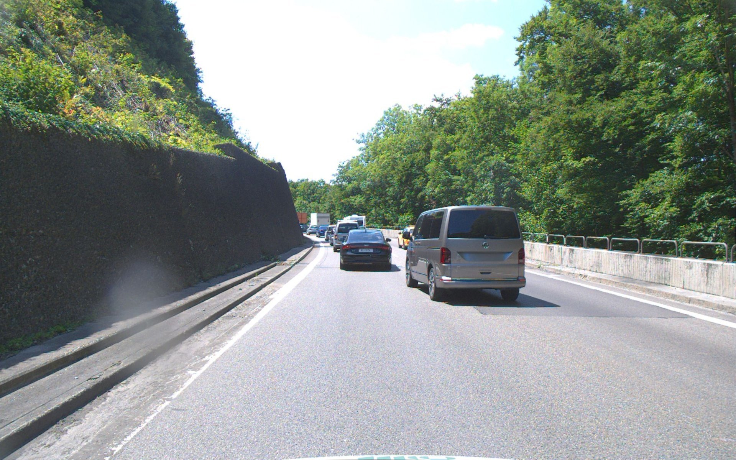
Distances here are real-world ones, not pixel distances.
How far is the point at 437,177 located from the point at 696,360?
184 ft

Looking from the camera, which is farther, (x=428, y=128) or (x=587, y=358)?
(x=428, y=128)

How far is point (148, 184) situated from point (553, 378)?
29.7 feet

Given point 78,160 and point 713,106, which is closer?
point 78,160

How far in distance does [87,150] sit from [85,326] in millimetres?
3266

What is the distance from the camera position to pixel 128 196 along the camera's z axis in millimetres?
11019

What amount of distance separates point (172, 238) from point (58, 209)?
469 centimetres

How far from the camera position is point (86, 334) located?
730 centimetres

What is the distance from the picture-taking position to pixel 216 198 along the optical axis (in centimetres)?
1838

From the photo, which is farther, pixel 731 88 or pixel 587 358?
pixel 731 88

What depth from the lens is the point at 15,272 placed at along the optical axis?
6.75 meters

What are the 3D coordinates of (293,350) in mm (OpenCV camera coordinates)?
(-987, 1456, 7630)

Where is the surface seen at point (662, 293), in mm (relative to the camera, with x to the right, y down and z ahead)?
(6774, 1509, 14550)

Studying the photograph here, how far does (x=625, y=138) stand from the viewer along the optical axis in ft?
104

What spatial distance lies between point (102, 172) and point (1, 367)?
5.14 meters

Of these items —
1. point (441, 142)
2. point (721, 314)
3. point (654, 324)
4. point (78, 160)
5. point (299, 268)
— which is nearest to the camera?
point (78, 160)

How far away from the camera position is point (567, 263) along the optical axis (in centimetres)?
2326

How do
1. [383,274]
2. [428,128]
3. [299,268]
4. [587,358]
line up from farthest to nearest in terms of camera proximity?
[428,128] → [299,268] → [383,274] → [587,358]

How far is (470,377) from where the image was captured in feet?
20.8

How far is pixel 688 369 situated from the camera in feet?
22.6

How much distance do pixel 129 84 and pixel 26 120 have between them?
23.5 metres

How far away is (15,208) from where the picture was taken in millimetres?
7088

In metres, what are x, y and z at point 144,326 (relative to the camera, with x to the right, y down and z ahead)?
(-3.13, 1.30, 8.45)
